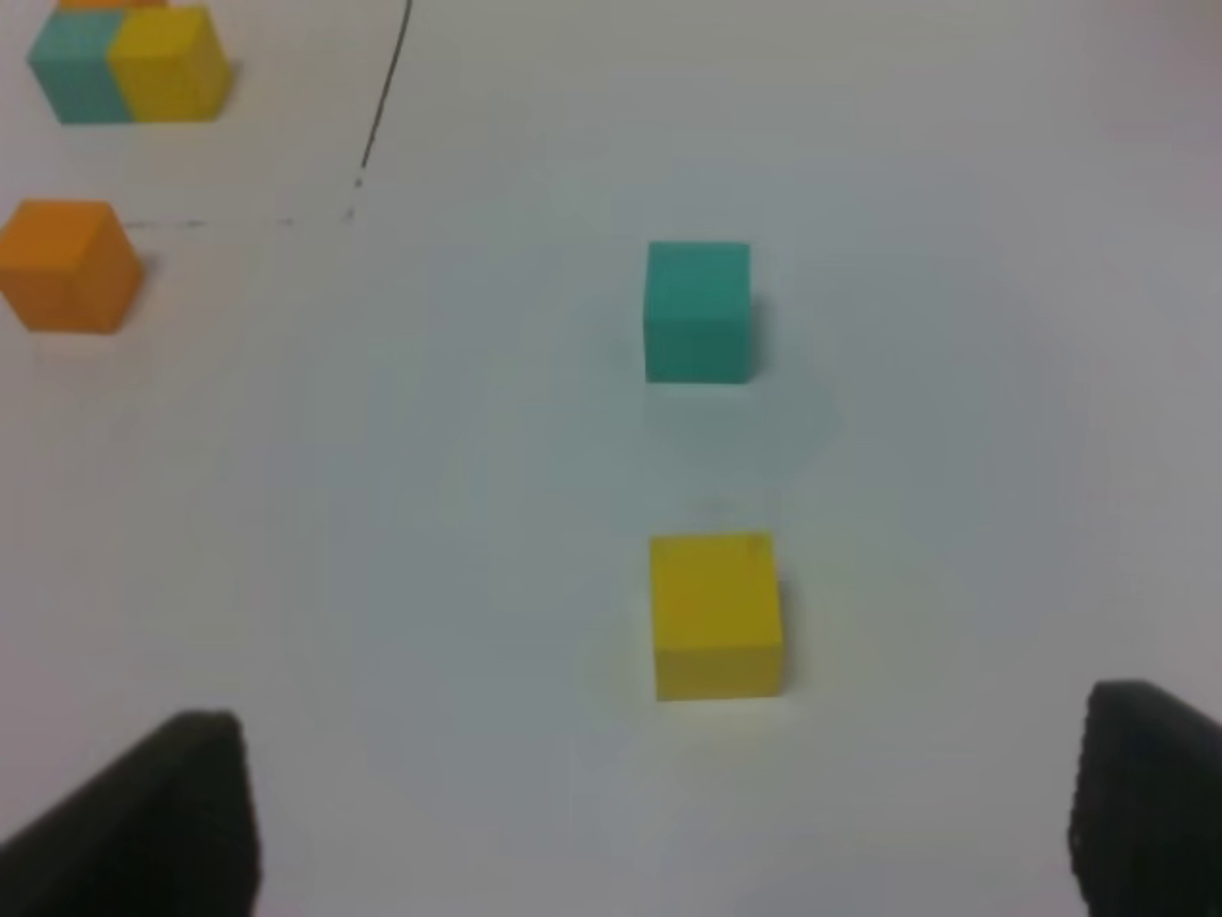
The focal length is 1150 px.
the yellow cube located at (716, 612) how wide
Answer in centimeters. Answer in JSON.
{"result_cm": 3.9}
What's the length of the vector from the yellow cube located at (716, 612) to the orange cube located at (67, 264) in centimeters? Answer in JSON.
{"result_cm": 29.3}
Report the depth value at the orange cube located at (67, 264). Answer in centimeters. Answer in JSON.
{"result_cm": 45.6}
